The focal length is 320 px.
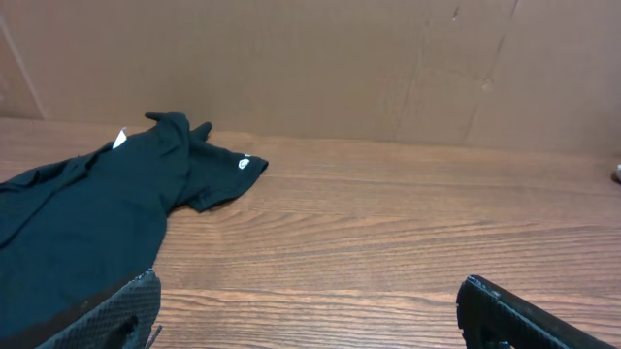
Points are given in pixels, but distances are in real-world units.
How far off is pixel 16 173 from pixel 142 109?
210 millimetres

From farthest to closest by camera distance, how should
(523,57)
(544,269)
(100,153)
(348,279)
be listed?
(523,57), (100,153), (544,269), (348,279)

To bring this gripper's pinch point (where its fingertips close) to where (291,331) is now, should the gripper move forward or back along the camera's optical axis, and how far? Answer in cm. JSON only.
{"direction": "forward", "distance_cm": 16.7}

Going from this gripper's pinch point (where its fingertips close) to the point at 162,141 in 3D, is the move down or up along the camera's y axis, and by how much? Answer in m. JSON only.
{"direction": "up", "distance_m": 0.084}

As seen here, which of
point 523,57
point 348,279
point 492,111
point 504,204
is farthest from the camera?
point 492,111

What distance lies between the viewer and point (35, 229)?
29.0 centimetres

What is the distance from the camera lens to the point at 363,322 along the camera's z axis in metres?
0.275

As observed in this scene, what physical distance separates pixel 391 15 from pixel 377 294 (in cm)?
43.2

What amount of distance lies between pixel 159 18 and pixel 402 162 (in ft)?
1.519

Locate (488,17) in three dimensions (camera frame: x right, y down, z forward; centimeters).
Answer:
(29.4, -26.3, 52.1)

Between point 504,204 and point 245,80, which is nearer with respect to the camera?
point 504,204

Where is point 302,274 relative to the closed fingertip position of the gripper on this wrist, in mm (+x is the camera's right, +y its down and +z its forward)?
(-9, 66, 221)

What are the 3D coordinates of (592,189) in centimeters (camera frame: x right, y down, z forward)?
(48.3, 2.4, 53.8)

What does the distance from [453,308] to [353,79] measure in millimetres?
404

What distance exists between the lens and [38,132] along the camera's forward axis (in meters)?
0.530

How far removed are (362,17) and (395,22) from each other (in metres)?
0.056

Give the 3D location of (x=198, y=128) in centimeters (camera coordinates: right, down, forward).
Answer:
(-19.4, -8.0, 53.6)

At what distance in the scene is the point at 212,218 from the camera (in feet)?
1.240

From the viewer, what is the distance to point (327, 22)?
0.508m

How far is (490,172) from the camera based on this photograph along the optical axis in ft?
1.830

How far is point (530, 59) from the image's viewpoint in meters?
0.563

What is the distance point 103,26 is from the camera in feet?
1.620

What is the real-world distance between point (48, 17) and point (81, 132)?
0.590ft

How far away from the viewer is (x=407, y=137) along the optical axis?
635 mm

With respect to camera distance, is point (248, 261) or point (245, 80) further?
point (245, 80)

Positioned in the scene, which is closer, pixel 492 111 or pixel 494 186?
pixel 494 186

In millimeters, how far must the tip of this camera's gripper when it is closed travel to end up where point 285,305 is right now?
207
